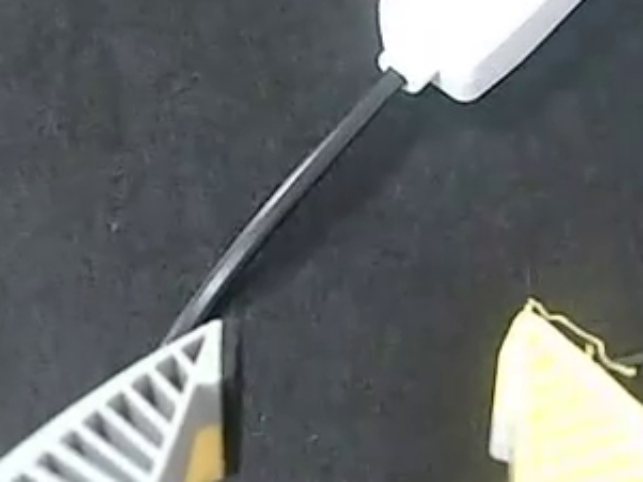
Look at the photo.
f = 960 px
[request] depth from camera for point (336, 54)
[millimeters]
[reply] 228
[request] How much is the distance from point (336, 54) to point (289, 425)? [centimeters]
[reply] 8.9
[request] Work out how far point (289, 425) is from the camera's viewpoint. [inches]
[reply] 7.6
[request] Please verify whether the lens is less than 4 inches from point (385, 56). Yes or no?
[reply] No.
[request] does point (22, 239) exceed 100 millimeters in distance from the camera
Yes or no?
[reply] Yes.
